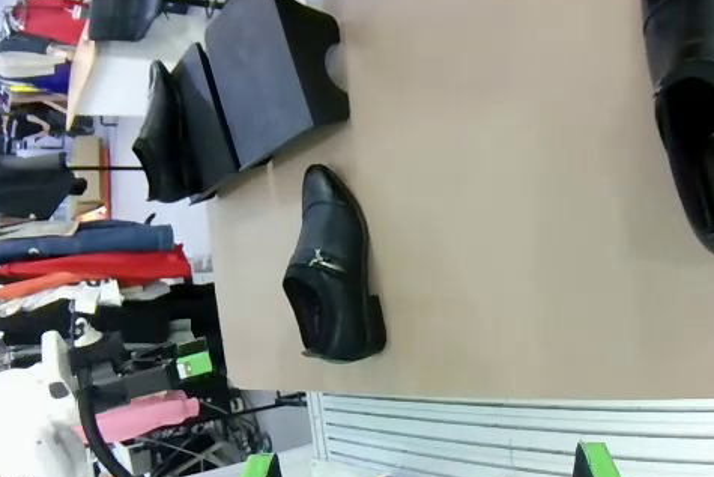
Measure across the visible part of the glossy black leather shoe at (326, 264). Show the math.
True span ≈ 10.0 cm
Edge pixels: (288, 271), (366, 257)
Apparent span = √((366 - 288)² + (271 - 257)²) = 79 px
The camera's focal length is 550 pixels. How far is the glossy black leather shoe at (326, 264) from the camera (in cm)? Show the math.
Distance = focal length · true span / apparent span = 550 · 10.0 / 79 = 69.6 cm
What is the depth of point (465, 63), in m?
0.555
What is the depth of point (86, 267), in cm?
157.4
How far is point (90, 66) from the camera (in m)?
2.701
